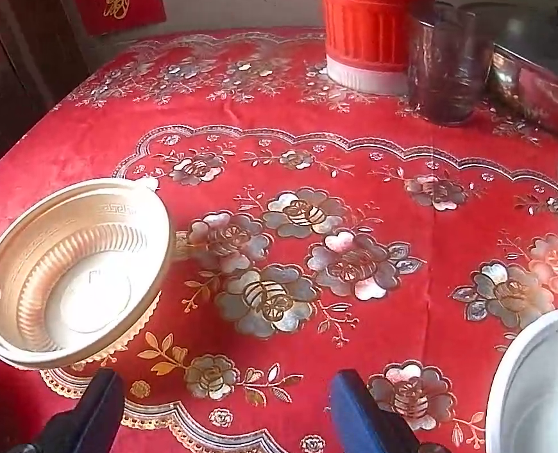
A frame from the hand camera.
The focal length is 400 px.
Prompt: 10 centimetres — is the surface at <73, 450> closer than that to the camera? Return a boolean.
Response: true

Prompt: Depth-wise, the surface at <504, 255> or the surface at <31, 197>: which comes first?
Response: surface at <504, 255>

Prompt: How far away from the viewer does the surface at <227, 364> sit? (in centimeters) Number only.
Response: 21.2

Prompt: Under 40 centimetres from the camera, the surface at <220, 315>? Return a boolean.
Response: true

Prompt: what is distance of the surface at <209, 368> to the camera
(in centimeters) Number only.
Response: 21.0

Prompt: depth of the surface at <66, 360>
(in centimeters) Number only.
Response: 16.8

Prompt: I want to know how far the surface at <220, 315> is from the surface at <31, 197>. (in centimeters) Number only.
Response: 25.6

